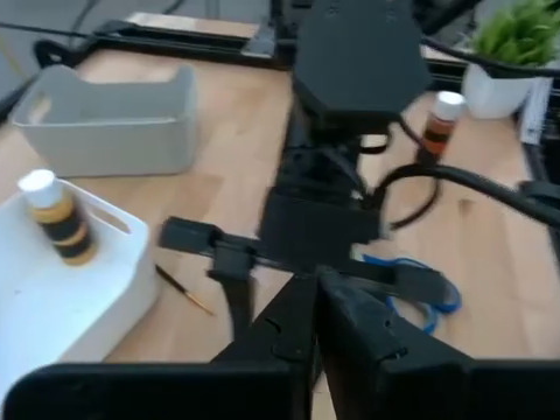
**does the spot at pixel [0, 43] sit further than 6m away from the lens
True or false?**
False.

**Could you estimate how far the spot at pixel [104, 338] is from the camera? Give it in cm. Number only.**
30.0

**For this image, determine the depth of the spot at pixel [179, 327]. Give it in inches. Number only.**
13.1

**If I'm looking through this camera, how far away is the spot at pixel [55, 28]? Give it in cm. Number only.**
282.7

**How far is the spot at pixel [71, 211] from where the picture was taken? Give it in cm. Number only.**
33.0

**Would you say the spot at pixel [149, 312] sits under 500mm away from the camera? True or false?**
True.

